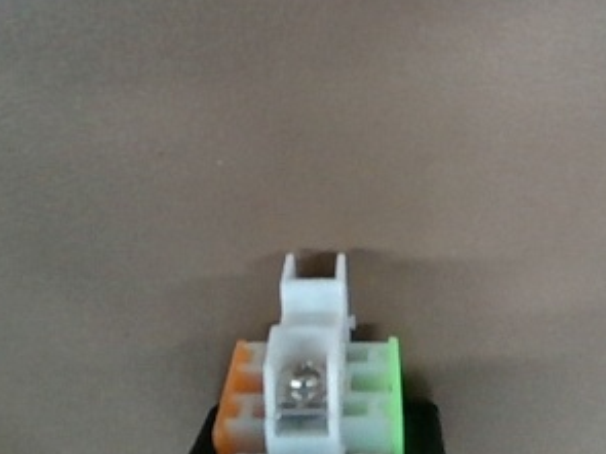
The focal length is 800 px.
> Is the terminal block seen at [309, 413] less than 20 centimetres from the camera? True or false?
True
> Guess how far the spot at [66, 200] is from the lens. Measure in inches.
5.6
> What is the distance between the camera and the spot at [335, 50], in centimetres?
12.6
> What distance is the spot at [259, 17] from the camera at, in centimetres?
12.4
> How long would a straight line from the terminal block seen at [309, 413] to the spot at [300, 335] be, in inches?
0.5
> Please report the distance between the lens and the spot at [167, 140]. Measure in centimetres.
13.5
